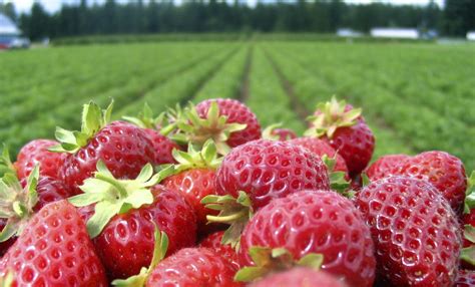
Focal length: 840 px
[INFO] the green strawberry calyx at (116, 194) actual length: 3.0 cm
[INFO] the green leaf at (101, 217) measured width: 0.5 cm
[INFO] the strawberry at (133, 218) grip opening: 3.7 cm
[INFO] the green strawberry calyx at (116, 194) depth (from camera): 23.9 cm
